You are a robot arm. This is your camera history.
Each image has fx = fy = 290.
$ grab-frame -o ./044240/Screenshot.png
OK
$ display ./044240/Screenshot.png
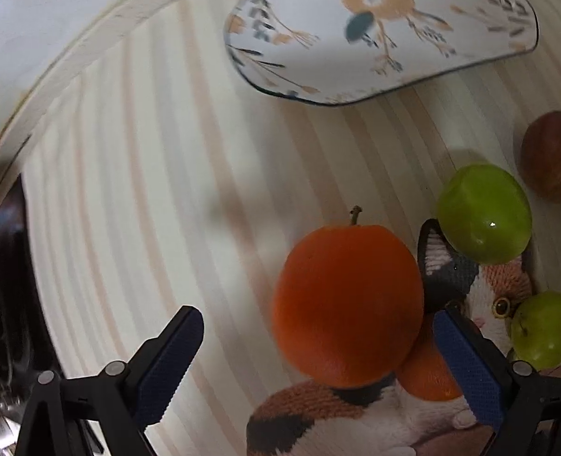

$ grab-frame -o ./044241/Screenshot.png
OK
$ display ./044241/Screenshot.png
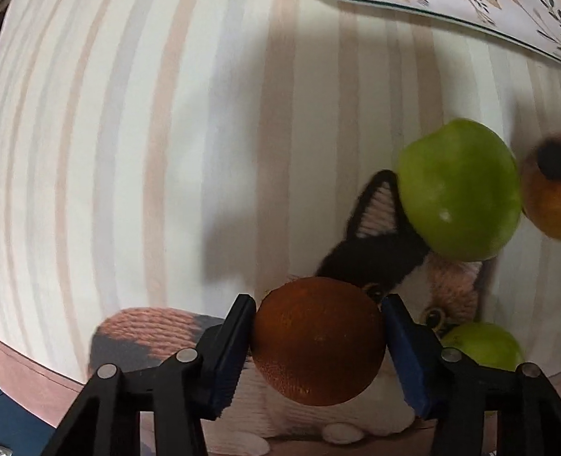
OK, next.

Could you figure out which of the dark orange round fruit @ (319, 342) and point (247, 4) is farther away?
point (247, 4)

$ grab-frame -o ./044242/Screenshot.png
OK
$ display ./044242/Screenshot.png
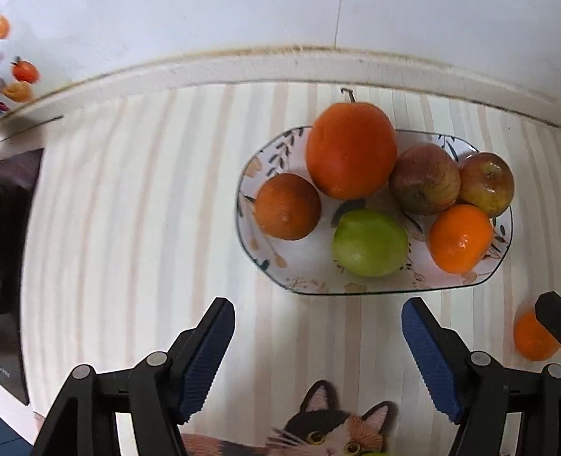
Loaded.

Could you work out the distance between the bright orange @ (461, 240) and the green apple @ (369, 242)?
8 cm

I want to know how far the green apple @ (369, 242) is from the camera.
20 cm

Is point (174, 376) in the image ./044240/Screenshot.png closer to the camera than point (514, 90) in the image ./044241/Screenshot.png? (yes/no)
yes

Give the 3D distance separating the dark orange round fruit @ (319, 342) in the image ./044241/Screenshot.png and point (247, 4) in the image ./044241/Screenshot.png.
18 cm

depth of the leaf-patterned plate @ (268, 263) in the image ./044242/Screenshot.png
24 cm

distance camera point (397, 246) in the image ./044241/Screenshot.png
13 cm

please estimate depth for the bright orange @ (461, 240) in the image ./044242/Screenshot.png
20 cm

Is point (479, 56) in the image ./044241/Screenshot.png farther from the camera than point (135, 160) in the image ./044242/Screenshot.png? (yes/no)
no

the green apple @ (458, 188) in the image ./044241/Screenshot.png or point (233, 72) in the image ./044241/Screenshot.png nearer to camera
the green apple @ (458, 188) in the image ./044241/Screenshot.png

